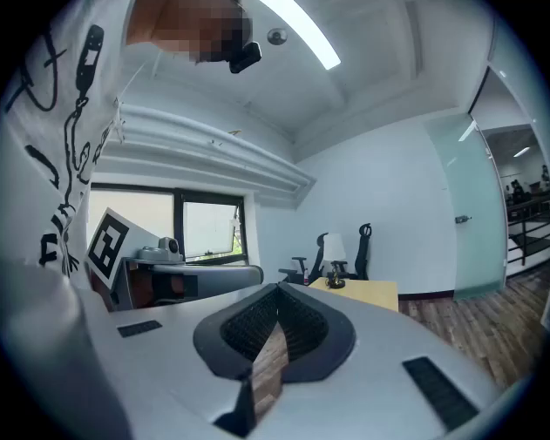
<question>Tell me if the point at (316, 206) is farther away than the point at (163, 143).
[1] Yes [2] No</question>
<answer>1</answer>
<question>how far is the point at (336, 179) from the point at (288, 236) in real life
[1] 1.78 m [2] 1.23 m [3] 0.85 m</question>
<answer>2</answer>
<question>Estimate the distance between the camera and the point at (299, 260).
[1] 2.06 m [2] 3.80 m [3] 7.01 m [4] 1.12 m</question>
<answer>1</answer>
